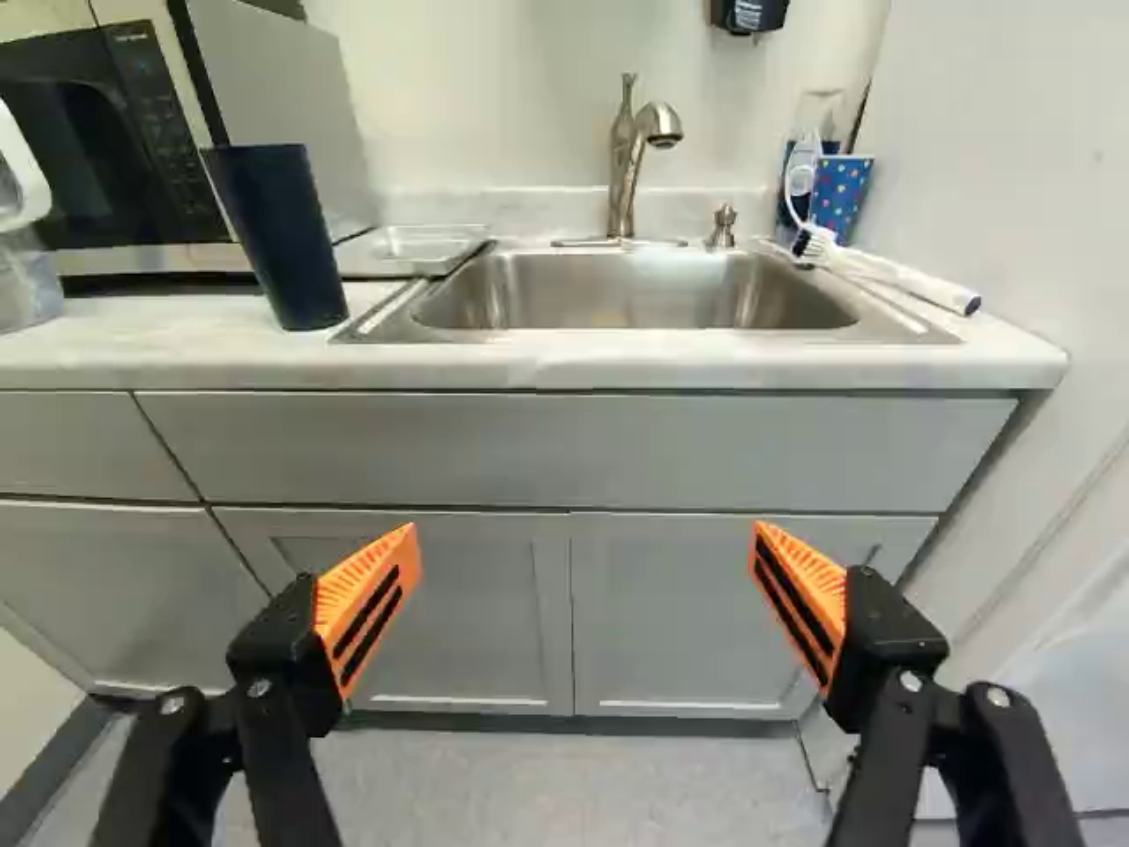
Give me the width of the dark tumbler-like cup seen at <284, 239>, please. I need it in cm. A rough figure will do.
8cm

How far is the blue dotted cup seen at <842, 196> from the sink, in cm? A rough figure will do.
38cm

Please give distance of the white brush from the dark tumbler-like cup seen at <284, 239>. I need it in cm. A rough figure will do.
73cm

